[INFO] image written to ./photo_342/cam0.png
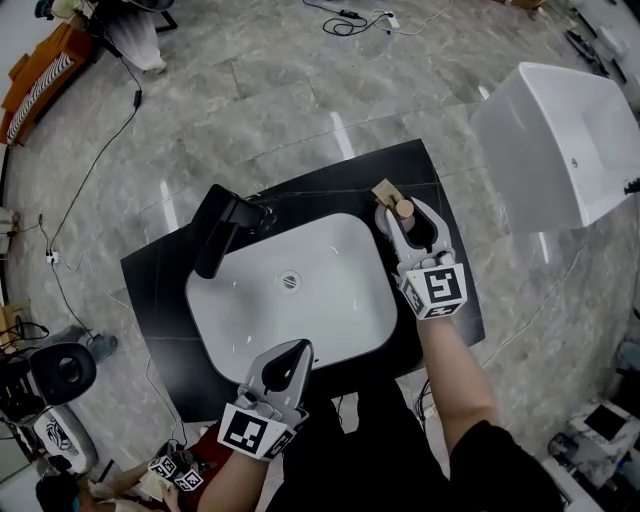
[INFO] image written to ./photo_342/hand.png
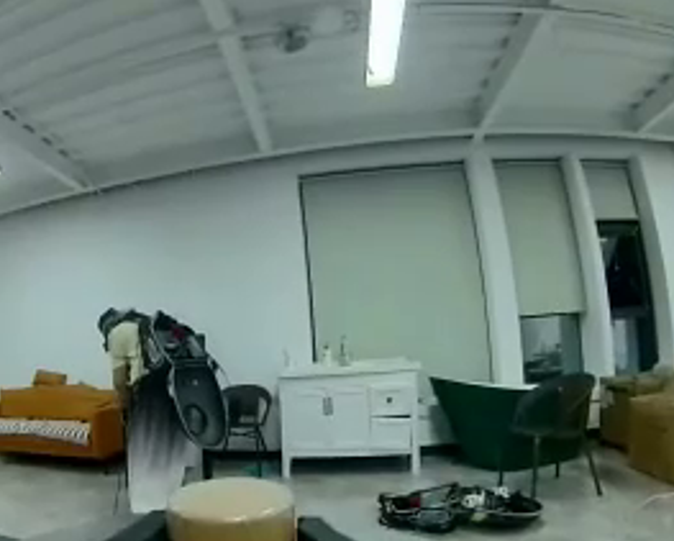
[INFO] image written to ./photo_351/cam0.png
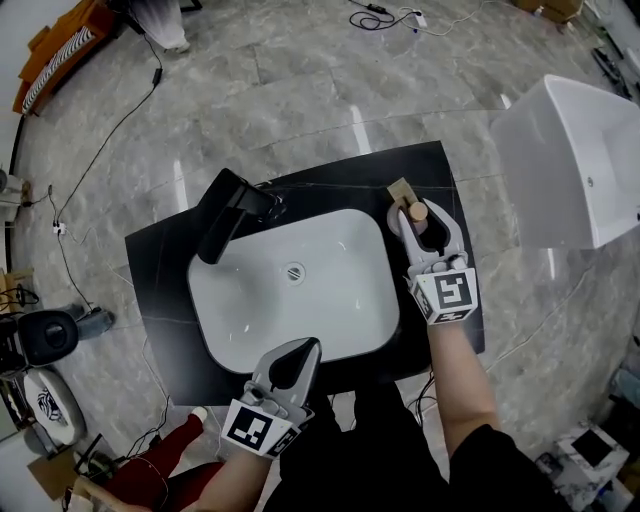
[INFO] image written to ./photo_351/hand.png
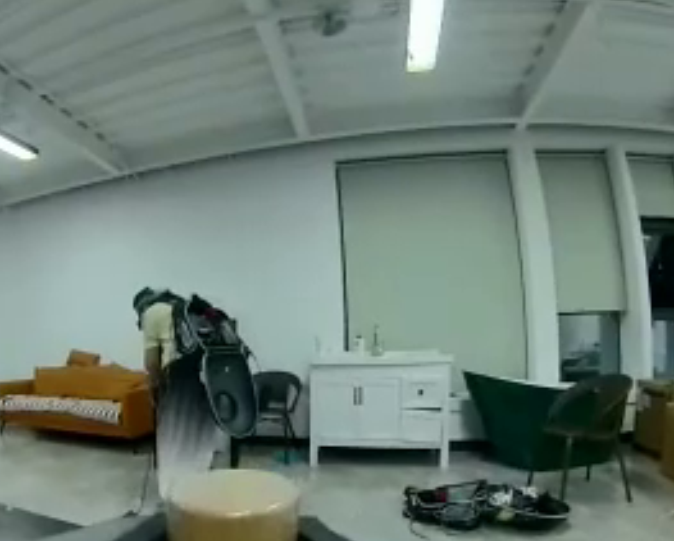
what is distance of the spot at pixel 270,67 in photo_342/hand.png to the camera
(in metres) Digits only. 2.62
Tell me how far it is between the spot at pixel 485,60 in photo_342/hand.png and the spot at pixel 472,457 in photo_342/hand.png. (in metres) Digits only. 2.87
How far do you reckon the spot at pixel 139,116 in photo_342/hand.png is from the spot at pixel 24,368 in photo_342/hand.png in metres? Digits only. 2.78
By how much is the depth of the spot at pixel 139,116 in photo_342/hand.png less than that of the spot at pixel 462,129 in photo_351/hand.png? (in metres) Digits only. 0.75
